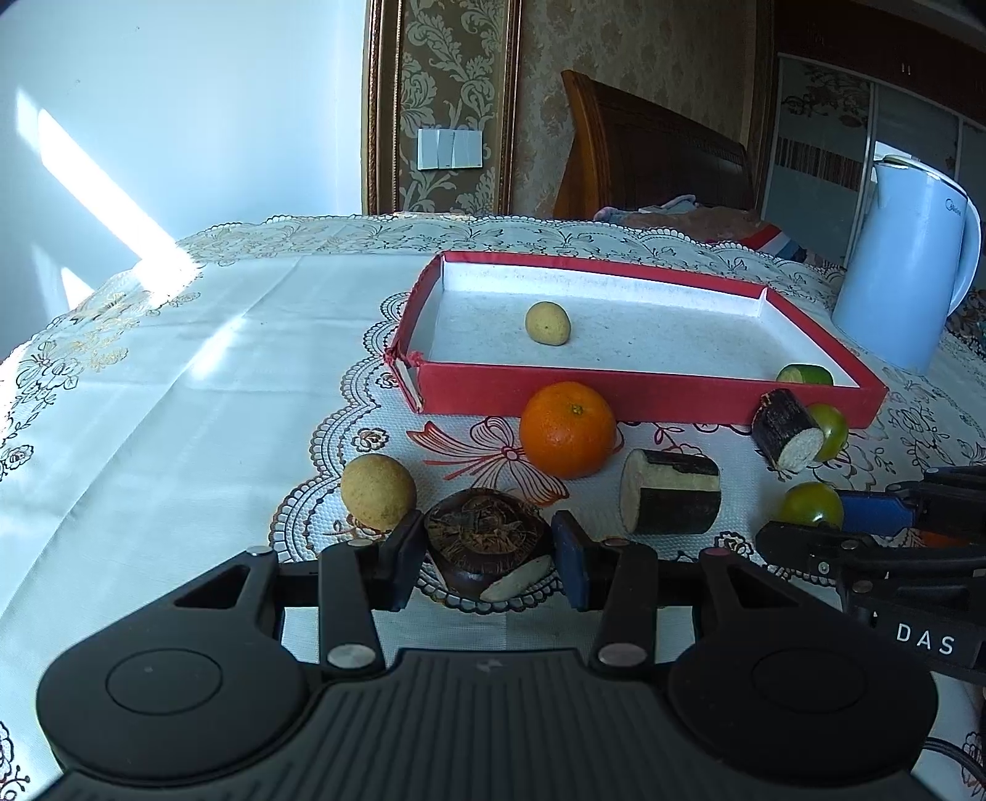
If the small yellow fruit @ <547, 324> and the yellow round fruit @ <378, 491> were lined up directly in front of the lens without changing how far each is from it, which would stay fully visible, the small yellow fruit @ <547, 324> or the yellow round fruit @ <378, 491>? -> the yellow round fruit
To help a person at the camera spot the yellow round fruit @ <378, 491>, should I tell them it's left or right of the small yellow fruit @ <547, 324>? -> left
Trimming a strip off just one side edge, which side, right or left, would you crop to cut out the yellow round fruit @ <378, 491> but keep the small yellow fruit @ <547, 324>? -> left
